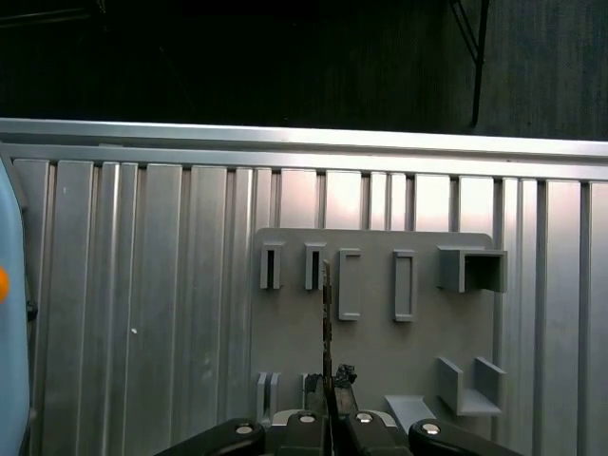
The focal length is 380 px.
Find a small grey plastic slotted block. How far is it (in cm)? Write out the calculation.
Pixel: (484, 268)
Endpoints: (440, 269), (505, 269)
Apparent size = 505 - 440 = 65 px
Actual size ~ 4.9 cm
Distance from the camera = focal length * actual size / apparent size = 380 * 4.9 / 65 = 28.6 cm
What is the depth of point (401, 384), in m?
0.32
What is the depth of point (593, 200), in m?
0.34
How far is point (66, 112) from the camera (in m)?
1.16
